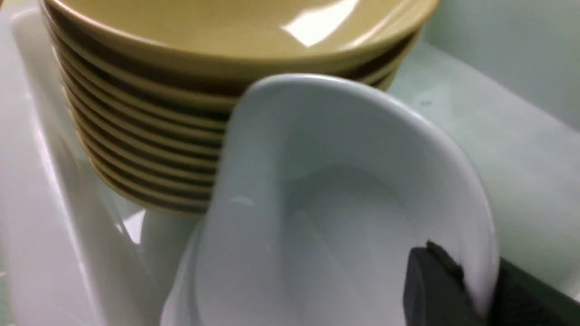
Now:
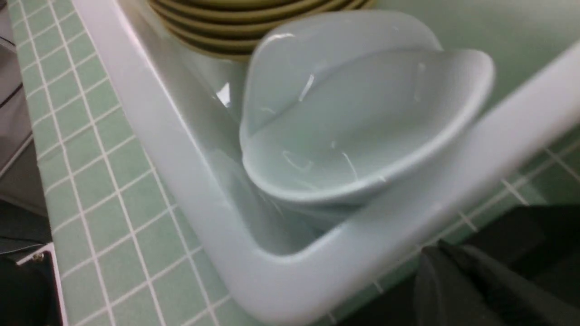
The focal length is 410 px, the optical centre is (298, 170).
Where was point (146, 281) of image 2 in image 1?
out of view
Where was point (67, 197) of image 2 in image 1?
out of view
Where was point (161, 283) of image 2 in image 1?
out of view
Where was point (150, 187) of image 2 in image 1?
out of view
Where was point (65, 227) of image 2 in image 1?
out of view
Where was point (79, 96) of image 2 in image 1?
out of view
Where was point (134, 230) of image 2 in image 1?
out of view
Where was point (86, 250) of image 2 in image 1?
out of view
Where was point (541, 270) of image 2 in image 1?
out of view
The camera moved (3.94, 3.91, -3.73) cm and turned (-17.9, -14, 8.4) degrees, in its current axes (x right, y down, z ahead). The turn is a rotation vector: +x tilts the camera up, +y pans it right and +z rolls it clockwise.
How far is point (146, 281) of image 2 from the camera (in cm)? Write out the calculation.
Match in image 1: out of view, so can't triangulate
Estimated depth ≈ 33.1 cm
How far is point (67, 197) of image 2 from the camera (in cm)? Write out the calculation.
Match in image 1: out of view, so can't triangulate
Estimated depth ≈ 38.5 cm
